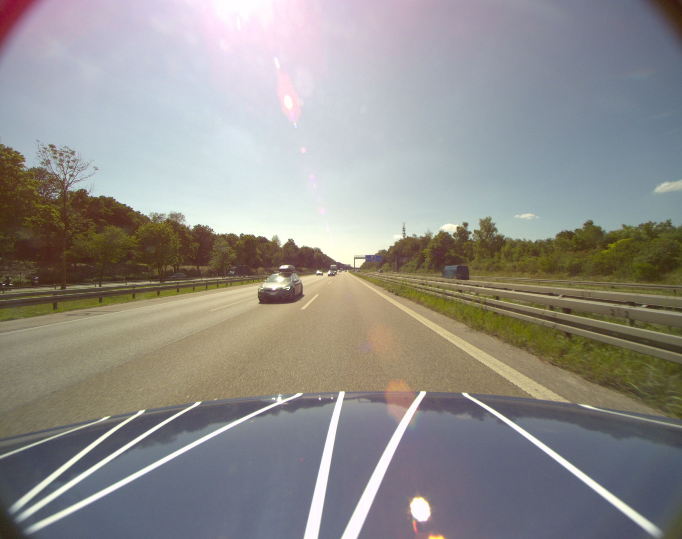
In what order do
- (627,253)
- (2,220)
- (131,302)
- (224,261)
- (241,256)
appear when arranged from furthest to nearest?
(241,256)
(224,261)
(627,253)
(2,220)
(131,302)

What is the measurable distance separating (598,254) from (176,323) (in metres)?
44.1

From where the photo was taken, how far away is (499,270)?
159ft

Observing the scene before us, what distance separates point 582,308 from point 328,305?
28.3 feet

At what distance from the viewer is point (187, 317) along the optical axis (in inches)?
356

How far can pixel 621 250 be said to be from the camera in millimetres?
28678

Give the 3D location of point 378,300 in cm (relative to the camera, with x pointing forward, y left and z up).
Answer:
(1197, -179, -142)

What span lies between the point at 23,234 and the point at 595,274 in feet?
181

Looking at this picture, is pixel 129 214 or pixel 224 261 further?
pixel 129 214

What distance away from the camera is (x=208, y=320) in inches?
327

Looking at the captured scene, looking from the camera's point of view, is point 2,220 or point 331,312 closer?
point 331,312

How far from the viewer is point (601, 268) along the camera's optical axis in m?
29.5

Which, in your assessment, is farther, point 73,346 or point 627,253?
point 627,253

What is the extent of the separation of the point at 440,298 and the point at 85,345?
10.5 m

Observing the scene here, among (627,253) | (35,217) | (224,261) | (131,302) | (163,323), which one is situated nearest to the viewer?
(163,323)

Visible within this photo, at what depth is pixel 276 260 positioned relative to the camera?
76301mm

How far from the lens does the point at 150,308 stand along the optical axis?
38.5 feet

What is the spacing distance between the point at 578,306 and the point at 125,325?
543 inches

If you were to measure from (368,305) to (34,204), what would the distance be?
25.0 meters

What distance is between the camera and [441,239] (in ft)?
231

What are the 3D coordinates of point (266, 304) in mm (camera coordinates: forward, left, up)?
(12031, 3798, -1610)

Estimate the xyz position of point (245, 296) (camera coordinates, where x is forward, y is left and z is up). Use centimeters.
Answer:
(1624, 658, -164)

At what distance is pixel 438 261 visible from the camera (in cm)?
7532
